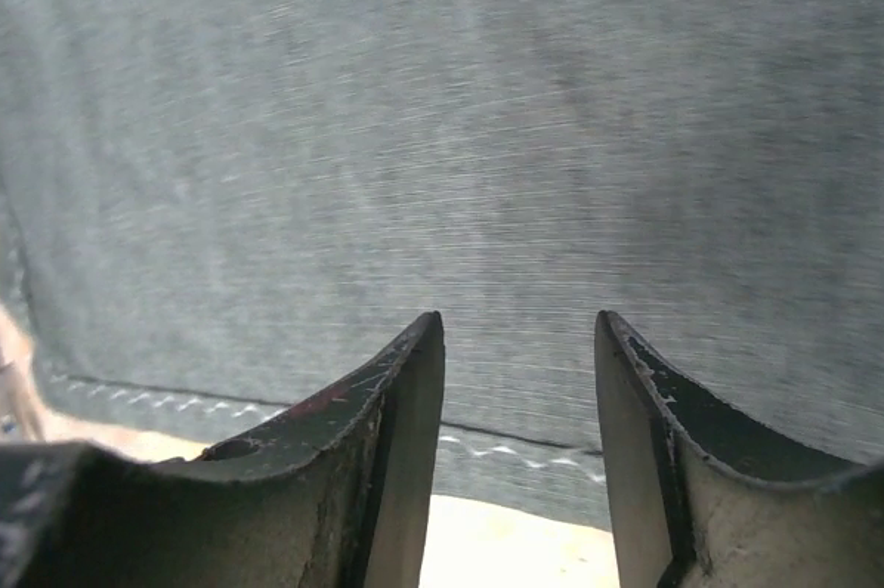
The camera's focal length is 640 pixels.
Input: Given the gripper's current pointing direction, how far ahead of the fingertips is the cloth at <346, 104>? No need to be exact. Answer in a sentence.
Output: The approach-axis offset between the TCP and the cloth at <346, 104> is 9 cm.
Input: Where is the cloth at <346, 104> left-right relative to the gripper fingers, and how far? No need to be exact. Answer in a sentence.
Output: To be in line with the cloth at <346, 104>, the fingertips should slide 6 cm left.
